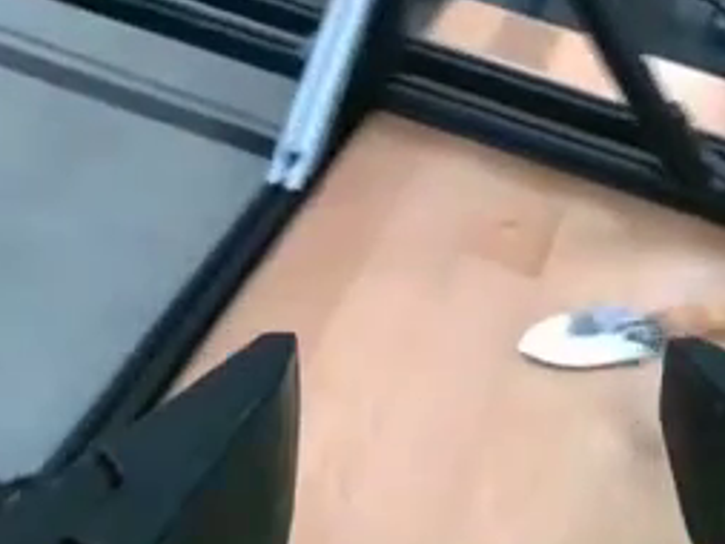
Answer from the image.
- Pixel column 147, row 270 or pixel column 339, row 473: which one is nearer the camera?
- pixel column 339, row 473
- depth of pixel column 322, row 224
Round it.
- 54 cm
- depth from camera for pixel column 373, row 193
Round it.
- 57 cm
- How far is pixel column 133, row 482 away from pixel column 373, row 193? Round it.
- 50 cm
